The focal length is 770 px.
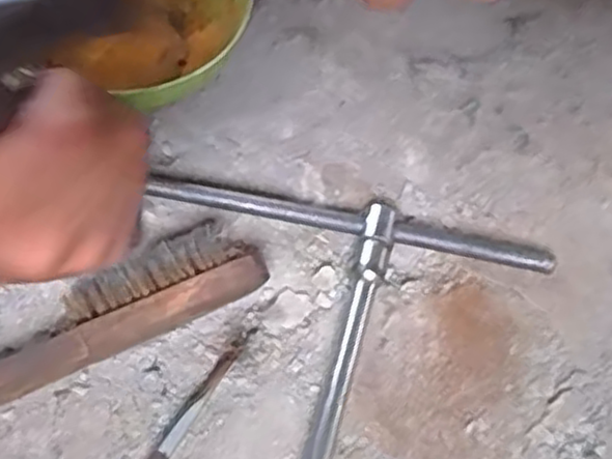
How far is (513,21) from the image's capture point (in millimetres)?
640

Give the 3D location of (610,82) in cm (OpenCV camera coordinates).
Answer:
(23.1, -11.1, 59.9)

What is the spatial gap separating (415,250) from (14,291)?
0.864 feet

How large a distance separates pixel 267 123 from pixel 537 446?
29.3 centimetres

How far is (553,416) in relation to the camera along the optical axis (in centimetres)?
46.3

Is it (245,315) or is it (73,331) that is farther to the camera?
(245,315)

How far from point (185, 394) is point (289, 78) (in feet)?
0.87

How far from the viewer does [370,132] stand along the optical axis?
22.55 inches

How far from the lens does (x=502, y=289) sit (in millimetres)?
505

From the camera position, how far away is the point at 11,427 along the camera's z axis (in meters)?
0.44

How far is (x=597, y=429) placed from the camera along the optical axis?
0.46 meters

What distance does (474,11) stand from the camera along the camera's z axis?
64.8cm

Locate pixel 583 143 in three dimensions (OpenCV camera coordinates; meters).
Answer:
(0.199, -0.061, 0.562)

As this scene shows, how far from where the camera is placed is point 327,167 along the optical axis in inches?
21.57

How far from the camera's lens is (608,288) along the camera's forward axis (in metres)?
0.50

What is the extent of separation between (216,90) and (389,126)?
5.30 inches

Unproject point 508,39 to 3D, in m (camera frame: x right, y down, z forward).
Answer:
(0.160, -0.150, 0.624)

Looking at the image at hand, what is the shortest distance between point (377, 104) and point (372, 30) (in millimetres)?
72

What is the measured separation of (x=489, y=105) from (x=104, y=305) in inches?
12.36

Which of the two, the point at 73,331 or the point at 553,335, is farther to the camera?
the point at 553,335
